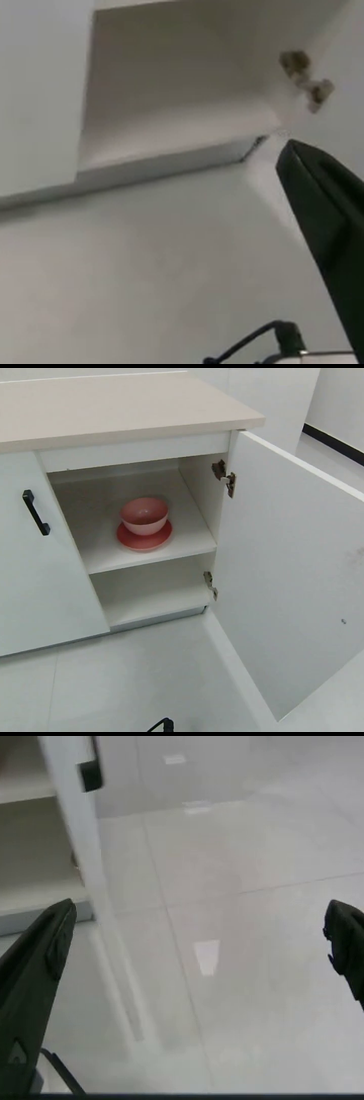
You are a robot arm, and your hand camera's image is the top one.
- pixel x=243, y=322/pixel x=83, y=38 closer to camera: pixel x=83, y=38
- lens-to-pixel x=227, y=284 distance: 760 mm
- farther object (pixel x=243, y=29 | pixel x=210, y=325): pixel x=243, y=29
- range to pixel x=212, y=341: 701 mm
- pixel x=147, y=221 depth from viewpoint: 791 mm
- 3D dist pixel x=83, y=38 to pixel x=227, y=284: 433 mm
